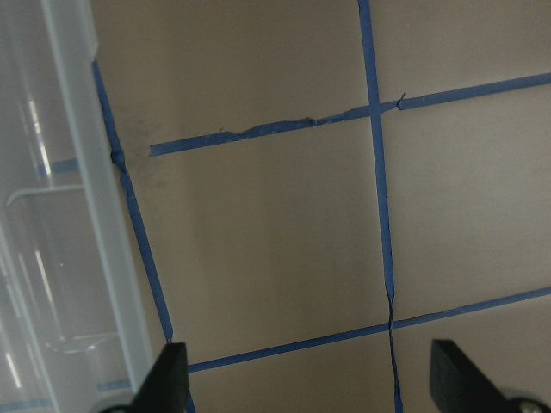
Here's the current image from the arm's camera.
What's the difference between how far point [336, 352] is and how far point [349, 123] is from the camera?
73 mm
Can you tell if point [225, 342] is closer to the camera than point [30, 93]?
nope
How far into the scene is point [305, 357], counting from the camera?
446 mm
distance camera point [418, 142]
388 mm
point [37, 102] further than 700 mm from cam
nope
